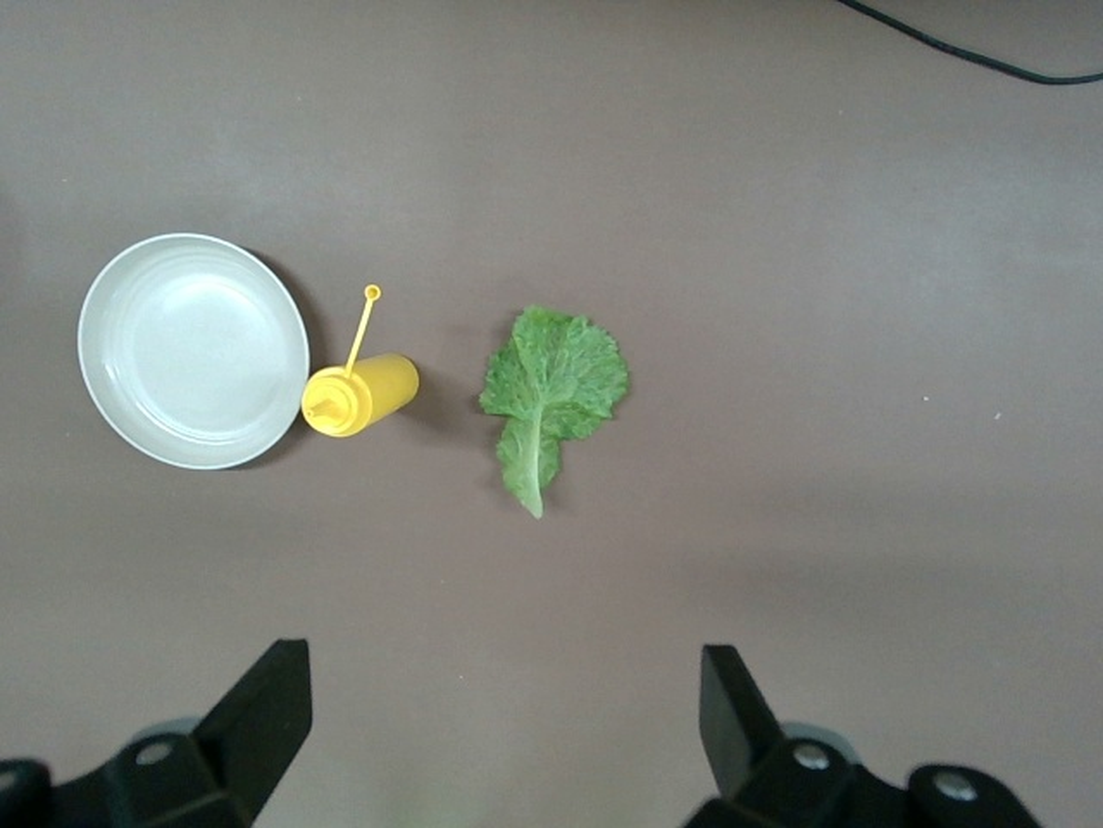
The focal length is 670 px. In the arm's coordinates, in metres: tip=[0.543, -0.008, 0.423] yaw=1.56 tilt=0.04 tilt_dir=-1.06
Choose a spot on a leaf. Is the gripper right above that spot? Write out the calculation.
Leaf: at (557, 378)
Spot straight below the gripper: (555, 421)
Error right in the image ~ 0.003 m
Error up in the image ~ 0.037 m
Image right, in the arm's axes = (cos(yaw), sin(yaw)) = (cos(1.56), sin(1.56)) = (0.011, 1.000)
Image up, in the arm's axes = (-sin(yaw), cos(yaw)) = (-1.000, 0.011)
Move = error right * image right + error up * image up = 0.003 * (0.011, 1.000) + 0.037 * (-1.000, 0.011) = (-0.037, 0.003) m
Target = tip + move = (0.543, -0.008) + (-0.037, 0.003) = (0.506, -0.005) m
Length of the move = sqrt((-0.037)**2 + 0.003**2) = 0.037 m
Lined up (within 0.02 m)? 0.037 >= 0.02, so no
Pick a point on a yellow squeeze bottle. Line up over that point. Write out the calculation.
Yellow squeeze bottle: at (350, 397)
Spot straight below the gripper: (555, 421)
Error right in the image ~ -0.129 m
Error up in the image ~ 0.036 m
Image right, in the arm's axes = (cos(yaw), sin(yaw)) = (cos(1.56), sin(1.56)) = (0.011, 1.000)
Image up, in the arm's axes = (-sin(yaw), cos(yaw)) = (-1.000, 0.011)
Move = error right * image right + error up * image up = -0.129 * (0.011, 1.000) + 0.036 * (-1.000, 0.011) = (-0.037, -0.129) m
Target = tip + move = (0.543, -0.008) + (-0.037, -0.129) = (0.506, -0.137) m
Length of the move = sqrt((-0.037)**2 + (-0.129)**2) = 0.134 m
Lined up before moving (within 0.02 m)? 0.134 >= 0.02, so no
